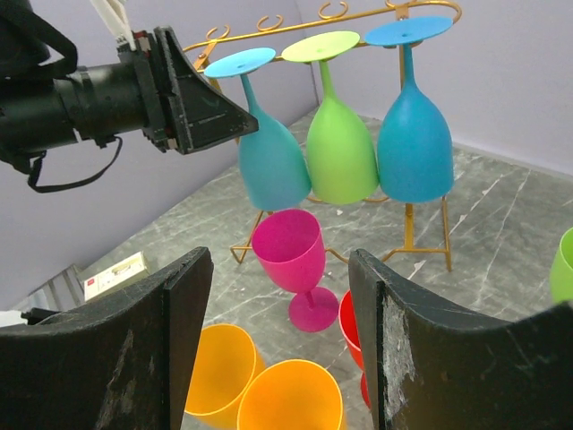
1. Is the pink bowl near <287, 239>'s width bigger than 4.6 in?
nope
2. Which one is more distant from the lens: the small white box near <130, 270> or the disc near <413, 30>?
The farther one is the small white box.
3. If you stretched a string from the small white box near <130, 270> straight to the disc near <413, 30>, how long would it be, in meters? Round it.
About 0.56 m.
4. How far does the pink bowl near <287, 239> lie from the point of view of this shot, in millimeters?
The camera is 458 mm from the pink bowl near <287, 239>.
